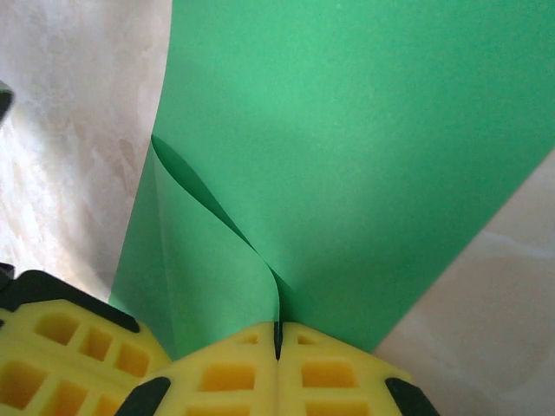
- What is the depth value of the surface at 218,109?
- 9.6 centimeters
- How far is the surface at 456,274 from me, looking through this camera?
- 6.6 centimeters
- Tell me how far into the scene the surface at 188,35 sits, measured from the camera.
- 9.8 centimeters
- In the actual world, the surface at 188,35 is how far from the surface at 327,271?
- 7.7 centimeters
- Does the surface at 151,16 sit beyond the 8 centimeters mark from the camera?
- yes
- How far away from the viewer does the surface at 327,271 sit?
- 8.3 centimeters
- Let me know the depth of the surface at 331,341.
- 7.8 centimeters
